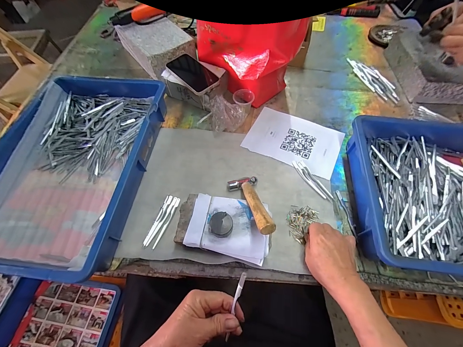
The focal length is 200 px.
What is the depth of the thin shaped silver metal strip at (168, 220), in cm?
39.3
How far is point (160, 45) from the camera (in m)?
0.569
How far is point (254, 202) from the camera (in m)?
0.346
